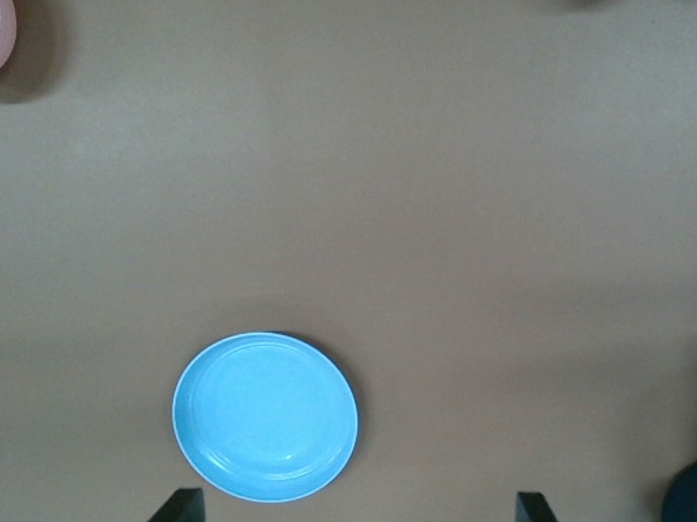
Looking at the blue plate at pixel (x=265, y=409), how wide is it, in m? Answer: 0.199 m
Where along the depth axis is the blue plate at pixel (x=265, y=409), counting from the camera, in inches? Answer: Approximately 22.9 in.
